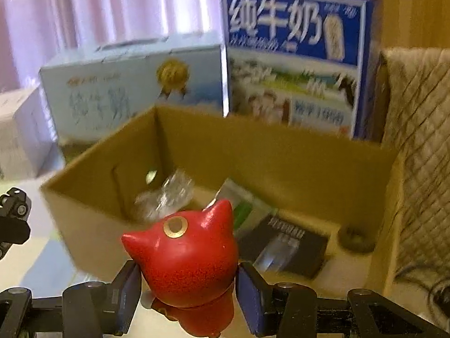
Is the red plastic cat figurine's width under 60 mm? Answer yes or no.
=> Yes.
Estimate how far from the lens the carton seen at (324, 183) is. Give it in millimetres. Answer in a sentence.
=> The camera is separated from the carton seen at (324, 183) by 397 mm.
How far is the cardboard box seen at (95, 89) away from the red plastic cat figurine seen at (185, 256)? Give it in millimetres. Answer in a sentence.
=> The actual distance between the cardboard box seen at (95, 89) and the red plastic cat figurine seen at (185, 256) is close to 411 mm.
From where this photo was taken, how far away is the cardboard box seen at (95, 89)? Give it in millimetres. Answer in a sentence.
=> The distance between the lens and the cardboard box seen at (95, 89) is 476 mm.
